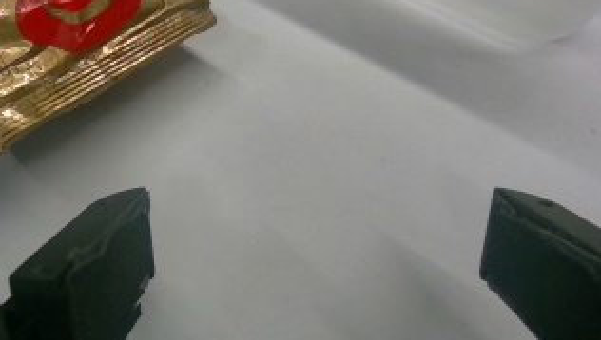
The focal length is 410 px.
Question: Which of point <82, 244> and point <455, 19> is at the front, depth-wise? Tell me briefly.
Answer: I'd say point <82, 244>.

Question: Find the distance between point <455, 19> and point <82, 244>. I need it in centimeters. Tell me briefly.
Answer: It's about 16.6 centimeters.

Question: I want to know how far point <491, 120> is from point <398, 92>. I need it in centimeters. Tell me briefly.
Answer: I get 3.5 centimeters.

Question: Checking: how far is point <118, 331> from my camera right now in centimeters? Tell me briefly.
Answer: 7.4 centimeters from the camera.

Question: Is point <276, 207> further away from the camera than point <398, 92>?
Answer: No

